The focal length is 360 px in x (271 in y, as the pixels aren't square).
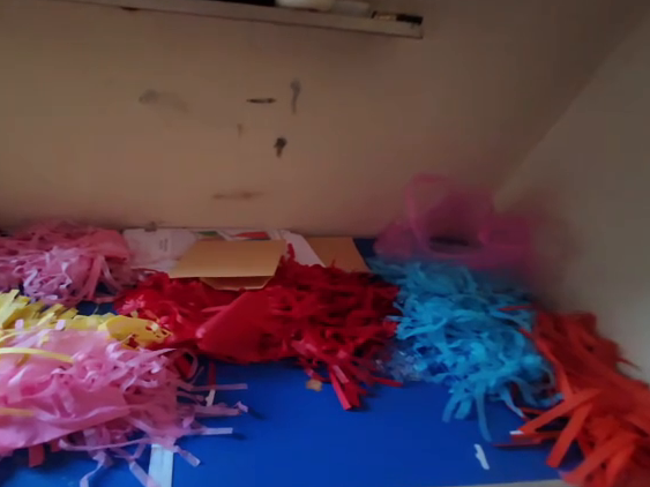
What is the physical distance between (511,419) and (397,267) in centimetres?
31.5

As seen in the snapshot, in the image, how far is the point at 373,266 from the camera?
666 mm

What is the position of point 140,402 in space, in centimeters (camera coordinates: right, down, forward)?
(-18.9, 21.6, 31.6)

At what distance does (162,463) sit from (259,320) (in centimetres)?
23.9

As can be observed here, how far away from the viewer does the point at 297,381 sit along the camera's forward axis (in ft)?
1.345

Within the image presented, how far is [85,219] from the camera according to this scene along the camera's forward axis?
630 mm

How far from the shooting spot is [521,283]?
705mm

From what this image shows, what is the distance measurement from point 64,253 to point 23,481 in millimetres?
380

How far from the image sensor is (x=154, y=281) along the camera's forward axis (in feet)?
1.644

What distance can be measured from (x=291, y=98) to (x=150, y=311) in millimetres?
448

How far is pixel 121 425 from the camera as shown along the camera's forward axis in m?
0.291

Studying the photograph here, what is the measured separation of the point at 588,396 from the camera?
447 mm

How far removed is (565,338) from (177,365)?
0.531 metres

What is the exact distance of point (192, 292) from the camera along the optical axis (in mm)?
468

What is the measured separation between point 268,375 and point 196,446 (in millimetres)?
136

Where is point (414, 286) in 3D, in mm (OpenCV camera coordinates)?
(128, 85, 572)

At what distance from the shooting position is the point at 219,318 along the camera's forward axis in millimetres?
424

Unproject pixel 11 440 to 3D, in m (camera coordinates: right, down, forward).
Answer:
(-0.275, 0.225, 0.233)
